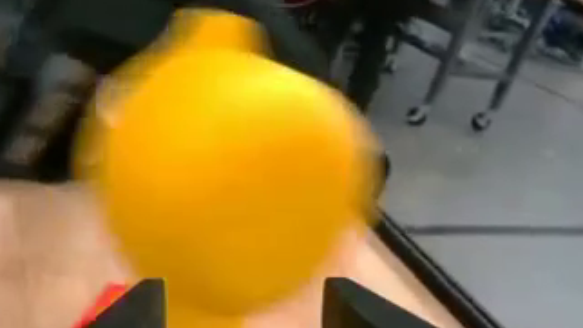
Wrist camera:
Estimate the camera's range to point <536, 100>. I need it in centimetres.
Estimated at 515.5 cm.
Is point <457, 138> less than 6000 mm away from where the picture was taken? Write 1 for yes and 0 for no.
1
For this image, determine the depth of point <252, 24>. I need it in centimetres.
Around 16.6 cm.
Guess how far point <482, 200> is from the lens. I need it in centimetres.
It's 308.2 cm away.
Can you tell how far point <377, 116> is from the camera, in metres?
About 3.768 m.
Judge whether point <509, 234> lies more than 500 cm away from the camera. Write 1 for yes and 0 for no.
0
